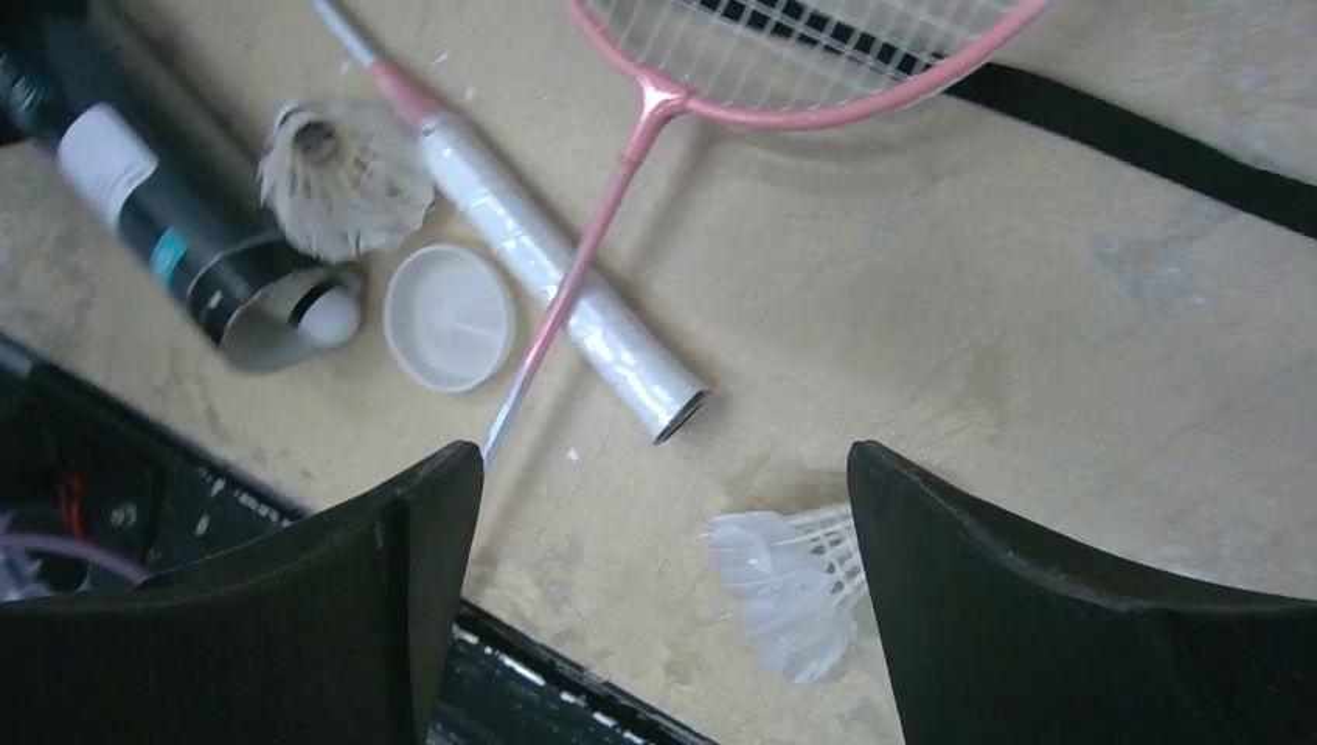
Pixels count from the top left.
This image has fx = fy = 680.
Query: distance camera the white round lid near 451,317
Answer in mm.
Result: That's 308 mm.
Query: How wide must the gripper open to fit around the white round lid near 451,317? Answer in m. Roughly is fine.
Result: 0.07 m wide.
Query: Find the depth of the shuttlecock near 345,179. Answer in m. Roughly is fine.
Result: I'd estimate 0.31 m.
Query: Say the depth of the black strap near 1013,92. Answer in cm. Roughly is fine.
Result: Roughly 22 cm from the viewpoint.
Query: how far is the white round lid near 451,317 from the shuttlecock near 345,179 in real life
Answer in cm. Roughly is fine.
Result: About 8 cm.
